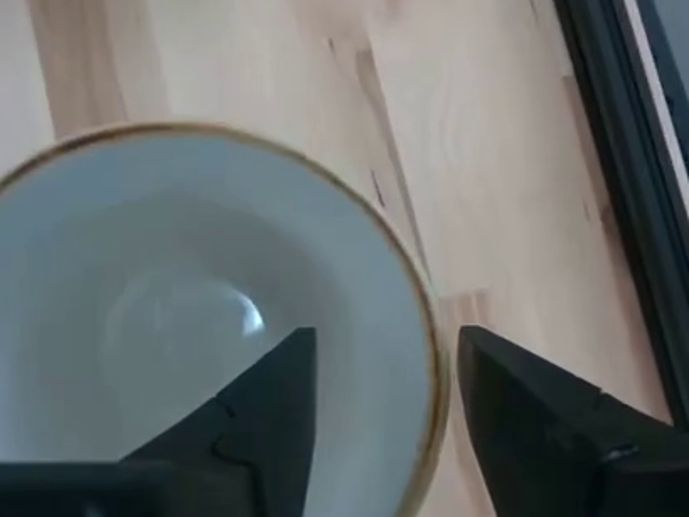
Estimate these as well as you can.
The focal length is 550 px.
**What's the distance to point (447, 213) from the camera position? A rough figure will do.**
About 9 inches

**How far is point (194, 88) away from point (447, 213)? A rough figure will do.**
About 5 inches

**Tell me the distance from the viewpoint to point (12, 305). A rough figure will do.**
About 4 inches

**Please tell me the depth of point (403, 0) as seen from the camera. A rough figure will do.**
About 10 inches

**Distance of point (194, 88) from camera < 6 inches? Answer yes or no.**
No

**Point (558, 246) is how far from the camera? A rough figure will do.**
About 10 inches

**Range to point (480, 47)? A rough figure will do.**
About 10 inches

